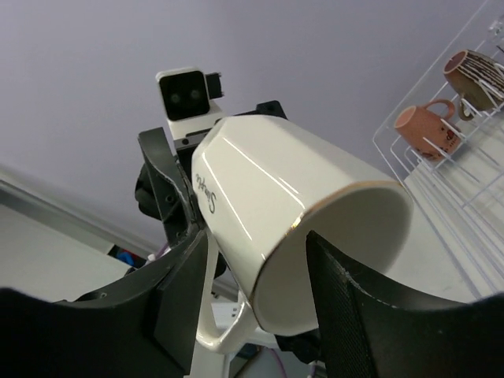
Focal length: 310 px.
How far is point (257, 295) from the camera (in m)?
0.12
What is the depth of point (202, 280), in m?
0.13
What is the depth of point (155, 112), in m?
0.63
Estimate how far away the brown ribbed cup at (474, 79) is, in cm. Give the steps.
Physical size: about 9.5 cm
Endpoints: (464, 51), (486, 110)
Apparent size = sqrt((486 - 464)^2 + (110 - 51)^2) = 63 px
Depth = focal length * physical size / apparent size = 310 * 9.5 / 63 = 46.7 cm
